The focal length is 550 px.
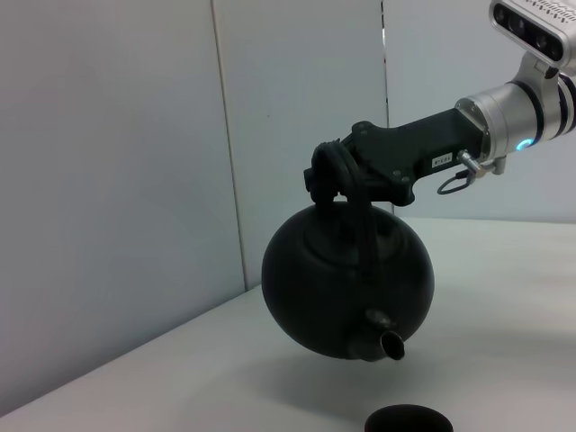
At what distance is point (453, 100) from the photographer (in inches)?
35.44

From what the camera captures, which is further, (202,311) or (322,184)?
(202,311)

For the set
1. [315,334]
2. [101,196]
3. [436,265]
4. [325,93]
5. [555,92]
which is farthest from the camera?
[325,93]

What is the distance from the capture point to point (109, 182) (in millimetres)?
522

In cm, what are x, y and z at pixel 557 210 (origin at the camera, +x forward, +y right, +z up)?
(85.8, 42.7, 1.3)

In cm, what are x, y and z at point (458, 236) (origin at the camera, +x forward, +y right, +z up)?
(84.1, 26.9, -2.8)

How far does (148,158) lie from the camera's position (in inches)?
21.87

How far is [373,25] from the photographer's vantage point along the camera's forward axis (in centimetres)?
90.4

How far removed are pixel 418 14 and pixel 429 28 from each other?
29 millimetres

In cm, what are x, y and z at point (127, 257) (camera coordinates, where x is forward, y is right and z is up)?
(54.6, -15.3, -3.9)

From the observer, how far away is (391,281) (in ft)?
1.18

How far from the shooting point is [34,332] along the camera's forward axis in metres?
0.48

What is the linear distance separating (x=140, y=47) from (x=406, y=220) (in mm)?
601

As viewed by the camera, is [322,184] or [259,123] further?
[259,123]

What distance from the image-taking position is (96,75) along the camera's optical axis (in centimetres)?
50.3

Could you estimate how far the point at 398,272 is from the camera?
1.194 ft

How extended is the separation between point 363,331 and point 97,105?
1.056 ft

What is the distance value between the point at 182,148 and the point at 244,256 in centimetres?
16.6

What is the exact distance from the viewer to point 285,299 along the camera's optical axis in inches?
14.84

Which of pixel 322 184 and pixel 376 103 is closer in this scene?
pixel 322 184

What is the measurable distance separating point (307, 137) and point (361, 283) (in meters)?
0.45

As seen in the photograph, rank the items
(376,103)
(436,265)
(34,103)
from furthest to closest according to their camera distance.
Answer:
1. (376,103)
2. (436,265)
3. (34,103)

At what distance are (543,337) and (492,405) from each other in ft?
0.42
